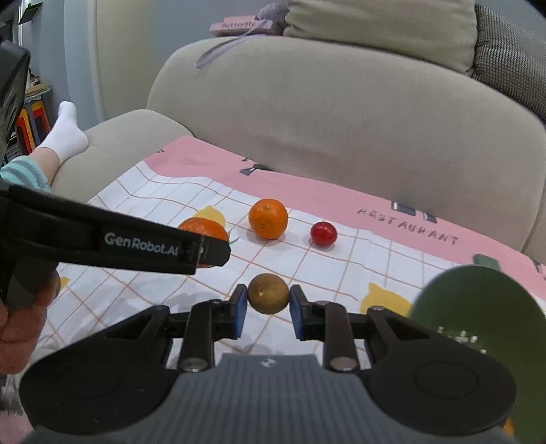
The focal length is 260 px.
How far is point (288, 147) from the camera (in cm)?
45.9
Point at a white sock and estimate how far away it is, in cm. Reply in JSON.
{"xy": [65, 139], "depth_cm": 37.5}
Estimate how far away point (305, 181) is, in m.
0.424
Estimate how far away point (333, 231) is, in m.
0.291
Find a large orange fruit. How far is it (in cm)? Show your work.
Location: (268, 216)
Endpoints: (268, 199), (268, 239)
Apparent span = 239 - 199 = 40 px
Physical span ≈ 4.6 cm
Depth = focal length · physical span / apparent span = 260 · 4.6 / 40 = 29.9 cm
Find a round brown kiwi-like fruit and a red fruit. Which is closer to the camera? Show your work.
Round brown kiwi-like fruit: pixel (268, 290), depth ≈ 12.7 cm
Red fruit: pixel (323, 232), depth ≈ 29.1 cm
Comparison: 12.7 < 29.1
Closer: round brown kiwi-like fruit
